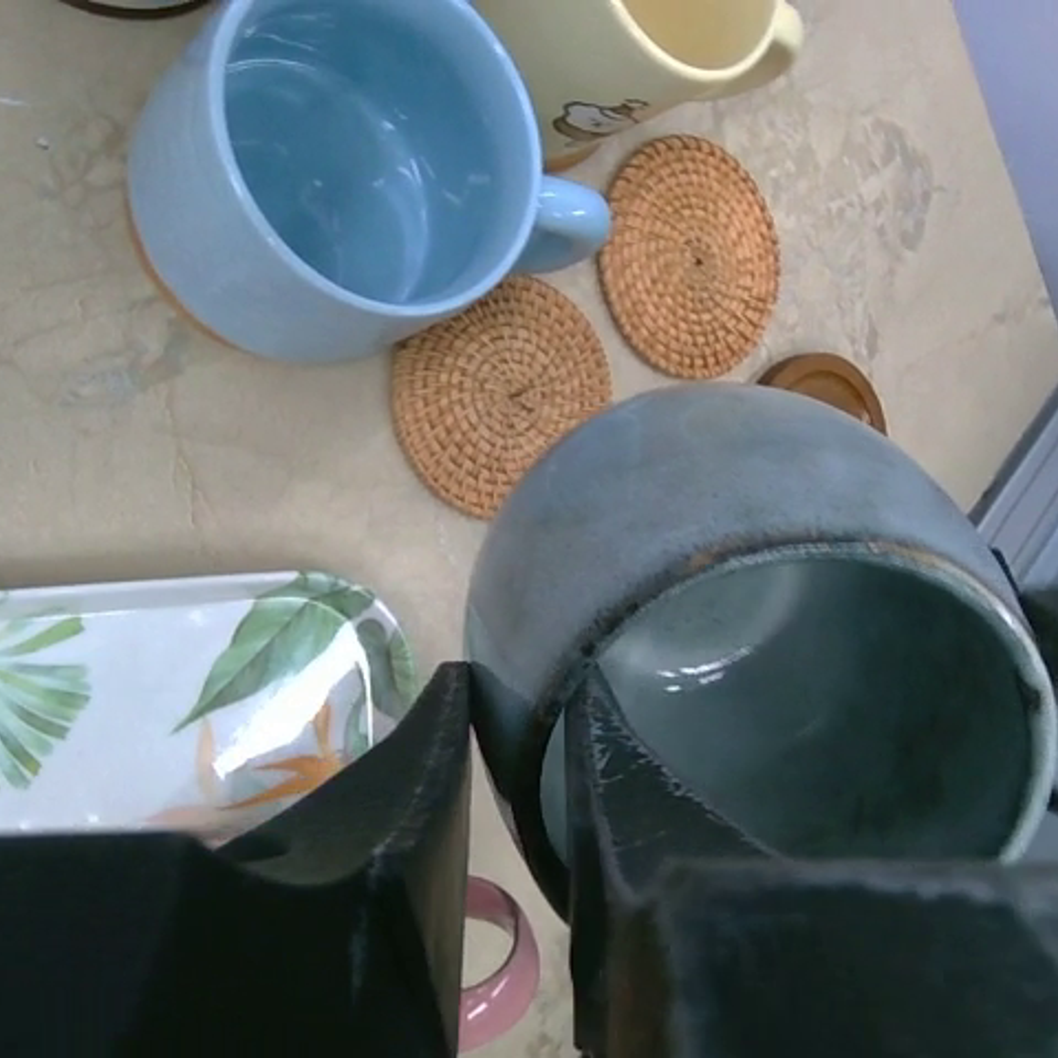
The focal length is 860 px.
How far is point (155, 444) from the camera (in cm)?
27.8
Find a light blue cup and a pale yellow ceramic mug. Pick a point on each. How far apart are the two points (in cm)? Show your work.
Light blue cup: pixel (336, 186), depth ≈ 29.4 cm
Pale yellow ceramic mug: pixel (605, 65), depth ≈ 26.1 cm
Gap across the image ≈ 9.5 cm
Depth gap = 29.4 - 26.1 = 3.3 cm
Straight-line distance = √(gap across the image² + depth gap²) = √(9.5² + 3.3²) = 10.1 cm
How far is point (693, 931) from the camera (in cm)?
3.2
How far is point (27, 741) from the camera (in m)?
0.261
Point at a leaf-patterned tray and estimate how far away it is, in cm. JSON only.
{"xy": [155, 704], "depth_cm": 28.1}
